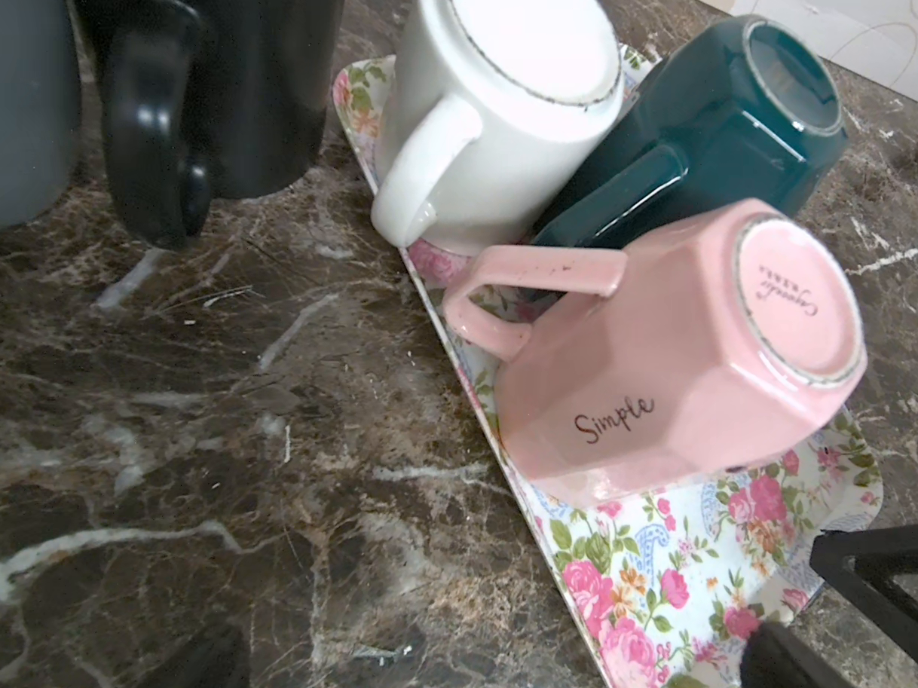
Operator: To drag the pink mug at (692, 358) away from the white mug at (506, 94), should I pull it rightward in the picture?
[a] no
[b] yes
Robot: b
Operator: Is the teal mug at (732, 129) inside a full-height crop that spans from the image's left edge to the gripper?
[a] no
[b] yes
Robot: a
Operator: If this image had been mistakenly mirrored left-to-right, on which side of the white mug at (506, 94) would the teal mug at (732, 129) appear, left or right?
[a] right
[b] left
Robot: b
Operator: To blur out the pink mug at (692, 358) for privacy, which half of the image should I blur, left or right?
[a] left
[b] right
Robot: b
